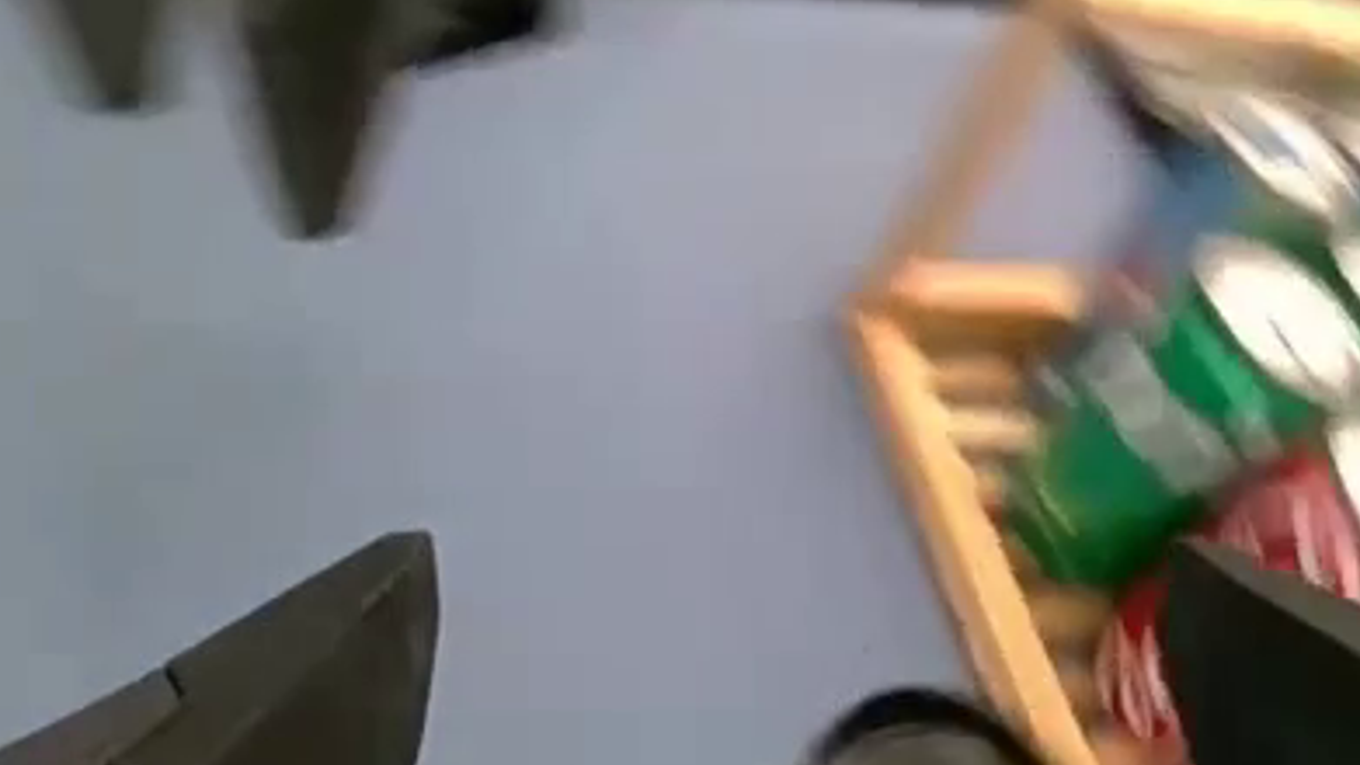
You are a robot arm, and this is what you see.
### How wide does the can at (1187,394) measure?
~56 millimetres

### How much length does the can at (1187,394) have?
~123 millimetres

